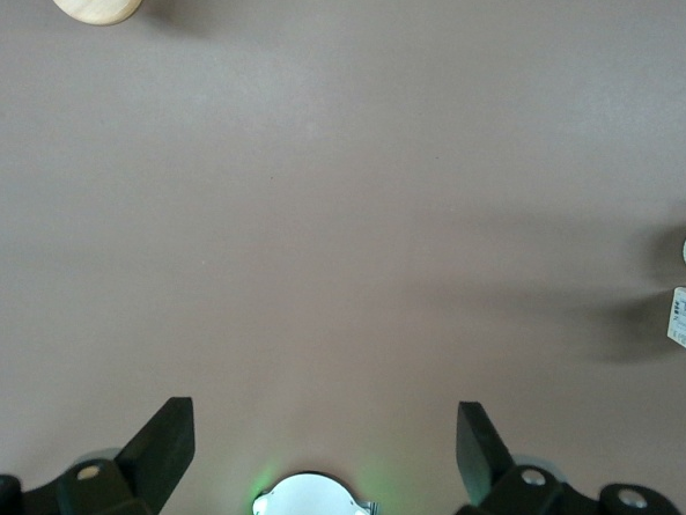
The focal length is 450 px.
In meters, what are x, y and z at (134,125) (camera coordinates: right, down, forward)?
(-0.274, -0.173, 0.592)

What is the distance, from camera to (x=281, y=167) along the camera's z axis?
0.589 m

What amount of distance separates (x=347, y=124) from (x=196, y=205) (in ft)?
0.759

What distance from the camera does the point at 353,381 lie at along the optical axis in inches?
25.87

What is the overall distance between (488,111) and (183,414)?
521 millimetres

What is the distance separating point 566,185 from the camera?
56.2 cm

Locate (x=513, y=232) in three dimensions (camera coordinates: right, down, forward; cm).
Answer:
(22.3, -3.3, 58.3)

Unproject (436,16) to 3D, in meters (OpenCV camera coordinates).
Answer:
(0.112, -0.287, 0.529)

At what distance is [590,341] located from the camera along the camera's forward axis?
0.610 meters

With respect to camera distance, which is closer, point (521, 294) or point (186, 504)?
point (521, 294)

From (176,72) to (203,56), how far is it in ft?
0.134

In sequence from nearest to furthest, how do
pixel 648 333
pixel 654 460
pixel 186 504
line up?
pixel 648 333 < pixel 654 460 < pixel 186 504

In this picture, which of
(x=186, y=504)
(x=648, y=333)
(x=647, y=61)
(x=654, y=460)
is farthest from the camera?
(x=186, y=504)

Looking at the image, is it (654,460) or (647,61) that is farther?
(654,460)

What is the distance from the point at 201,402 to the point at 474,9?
65.6cm

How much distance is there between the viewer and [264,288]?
2.077 ft

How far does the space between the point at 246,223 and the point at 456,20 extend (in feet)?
1.200

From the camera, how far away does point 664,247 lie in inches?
22.44

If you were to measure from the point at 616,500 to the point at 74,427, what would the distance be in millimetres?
822

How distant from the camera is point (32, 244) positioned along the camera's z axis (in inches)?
25.49

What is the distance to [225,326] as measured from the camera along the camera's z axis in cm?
65.3

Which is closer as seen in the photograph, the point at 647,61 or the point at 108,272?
the point at 647,61

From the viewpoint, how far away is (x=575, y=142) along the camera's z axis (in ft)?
1.800
